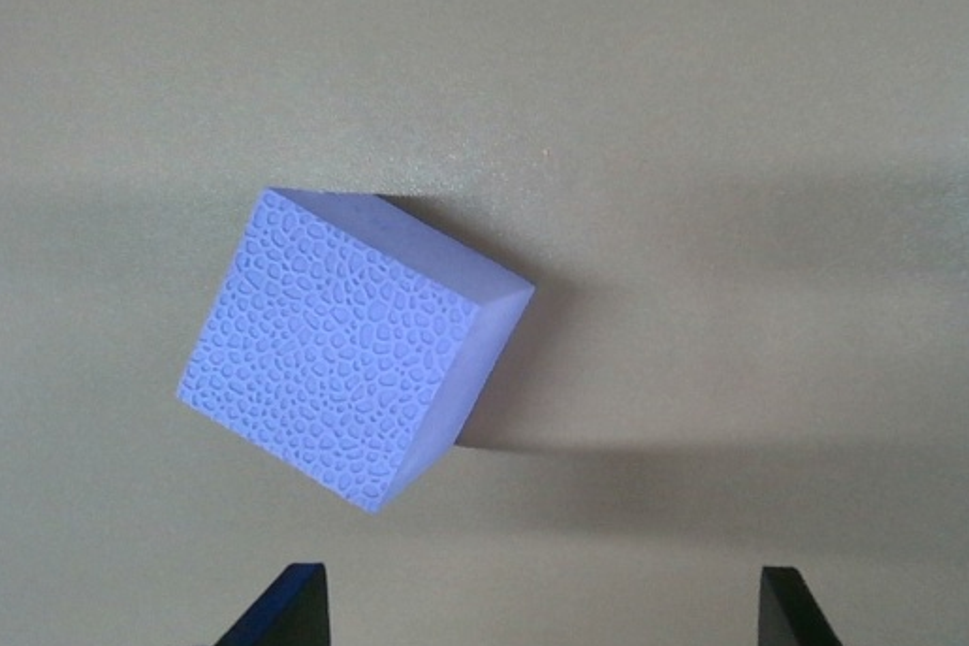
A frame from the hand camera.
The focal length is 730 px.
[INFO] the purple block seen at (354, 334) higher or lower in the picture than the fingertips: higher
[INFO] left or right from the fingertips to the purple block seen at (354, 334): left
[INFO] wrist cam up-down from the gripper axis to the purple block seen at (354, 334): 2.4 inches up
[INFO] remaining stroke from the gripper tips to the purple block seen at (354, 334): 0.5 inches
